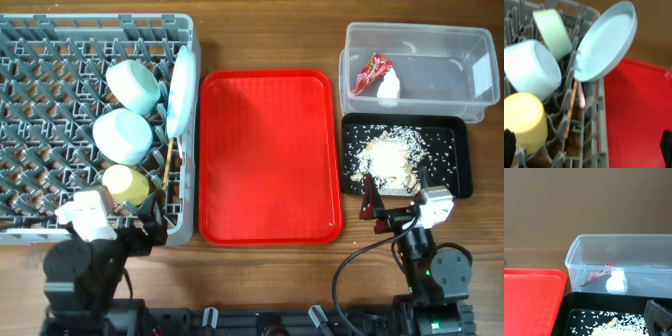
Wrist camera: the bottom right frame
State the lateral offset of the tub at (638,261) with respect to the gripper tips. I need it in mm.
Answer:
For the tub at (638,261): 200 mm right.
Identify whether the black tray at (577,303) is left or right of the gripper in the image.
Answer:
Should be right.
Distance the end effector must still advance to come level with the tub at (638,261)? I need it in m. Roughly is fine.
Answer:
Estimated 0.33 m.
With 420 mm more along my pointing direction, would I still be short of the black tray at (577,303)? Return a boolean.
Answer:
False
